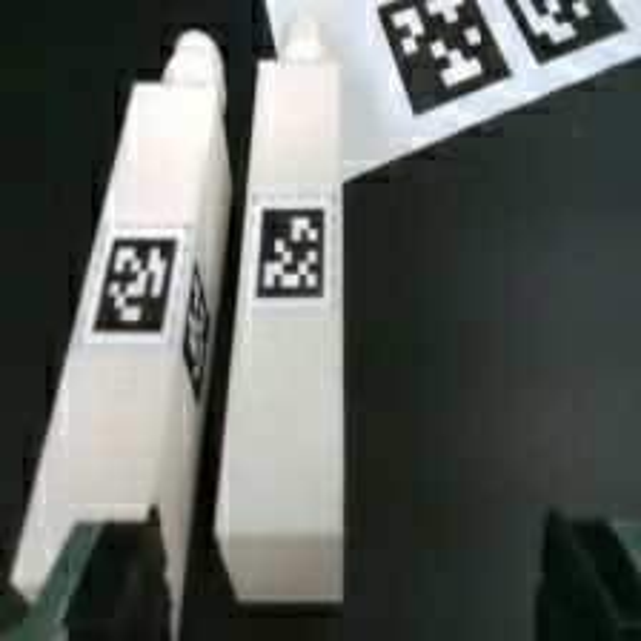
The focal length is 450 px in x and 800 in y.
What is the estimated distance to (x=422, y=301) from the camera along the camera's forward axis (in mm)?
166

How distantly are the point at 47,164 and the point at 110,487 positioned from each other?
0.125 metres

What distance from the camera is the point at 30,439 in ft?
0.499

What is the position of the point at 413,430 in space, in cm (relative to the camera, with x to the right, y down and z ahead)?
(2.9, 2.1, 14.9)

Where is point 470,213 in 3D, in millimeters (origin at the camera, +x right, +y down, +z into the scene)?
(58, -23, 180)

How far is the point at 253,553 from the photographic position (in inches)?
4.41

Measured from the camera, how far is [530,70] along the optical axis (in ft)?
0.681

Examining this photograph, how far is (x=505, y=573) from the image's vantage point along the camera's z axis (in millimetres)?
133

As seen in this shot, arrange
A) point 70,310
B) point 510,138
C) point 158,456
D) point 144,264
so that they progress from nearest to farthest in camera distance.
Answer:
point 158,456
point 144,264
point 70,310
point 510,138

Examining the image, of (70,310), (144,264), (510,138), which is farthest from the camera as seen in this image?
(510,138)

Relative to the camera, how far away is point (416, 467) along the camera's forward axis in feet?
0.473

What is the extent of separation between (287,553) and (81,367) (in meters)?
0.063

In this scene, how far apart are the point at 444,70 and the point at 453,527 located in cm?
12.4

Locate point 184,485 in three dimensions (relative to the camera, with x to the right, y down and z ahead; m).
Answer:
(-0.041, 0.028, 0.133)

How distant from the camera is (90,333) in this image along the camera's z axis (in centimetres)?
12.7

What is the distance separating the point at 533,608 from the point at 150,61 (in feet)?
0.672

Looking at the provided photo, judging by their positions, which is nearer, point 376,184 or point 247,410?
point 247,410

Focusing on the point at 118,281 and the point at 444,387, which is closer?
the point at 118,281

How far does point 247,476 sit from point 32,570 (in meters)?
0.050

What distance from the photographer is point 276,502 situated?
10.9 centimetres

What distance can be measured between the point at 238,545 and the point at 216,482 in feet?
0.127

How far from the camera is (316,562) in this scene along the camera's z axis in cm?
11.4
